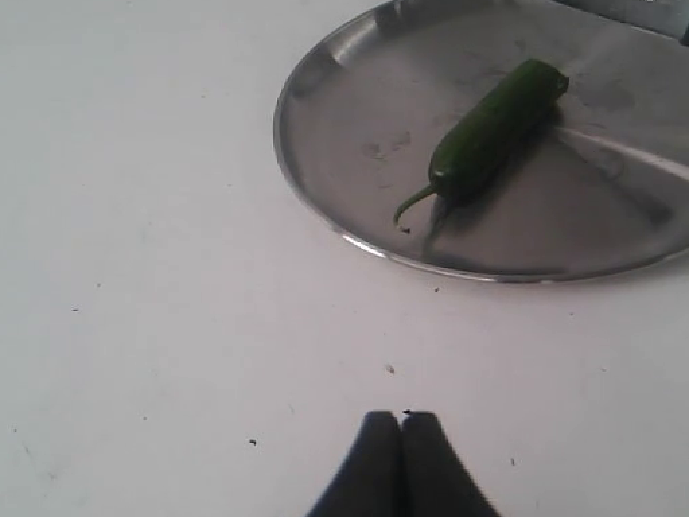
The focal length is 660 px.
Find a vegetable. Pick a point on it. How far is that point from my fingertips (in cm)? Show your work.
Where the fingertips would meet: at (401, 460), depth ≈ 12.0 cm
Vegetable: at (477, 146), depth ≈ 32.1 cm
Forward = object depth − fingertip depth = 32.1 − 12.0 = 20.1 cm
Right of the fingertips ≈ 3.9 cm
Down from the fingertips ≈ -9.8 cm
Total distance = √(forward² + right² + down²) = √(20.1² + 3.9² + (-9.8)²) = 22.7 cm
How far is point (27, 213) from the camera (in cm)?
35.9
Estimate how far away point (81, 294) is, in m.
0.313
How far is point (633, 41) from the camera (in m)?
0.396
